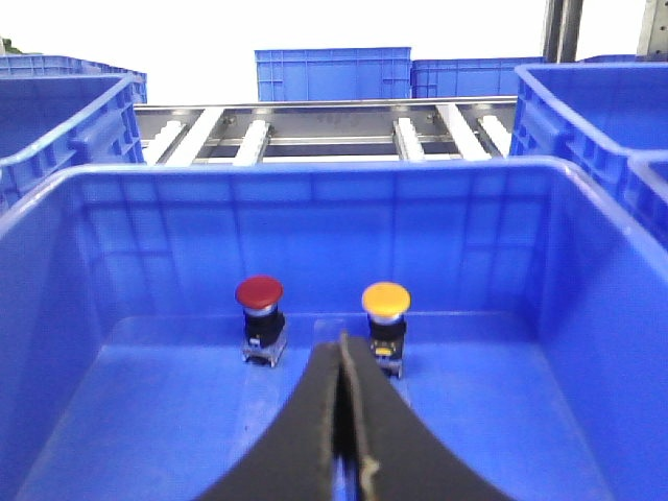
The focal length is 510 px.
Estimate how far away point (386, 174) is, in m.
0.431
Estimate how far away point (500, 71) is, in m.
1.763
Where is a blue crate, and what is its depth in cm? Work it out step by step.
Location: (318, 73)
Endpoints: (258, 76), (410, 72)
Span in the image = √((410 − 258)² + (76 − 72)²) = 152 px
Physical span ≈ 42.4 cm
Depth = focal length × physical span / span in the image = 510 × 42.4 / 152 = 142.3 cm
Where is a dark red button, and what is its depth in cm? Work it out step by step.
Location: (258, 291)
Endpoints: (236, 292), (282, 292)
Span in the image = 282 − 236 = 46 px
Physical span ≈ 3.8 cm
Depth = focal length × physical span / span in the image = 510 × 3.8 / 46 = 42.1 cm
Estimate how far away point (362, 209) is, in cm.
44.8
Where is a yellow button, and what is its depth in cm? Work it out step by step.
Location: (386, 300)
Endpoints: (362, 300), (409, 300)
Span in the image = 409 − 362 = 47 px
Physical span ≈ 3.7 cm
Depth = focal length × physical span / span in the image = 510 × 3.7 / 47 = 40.1 cm
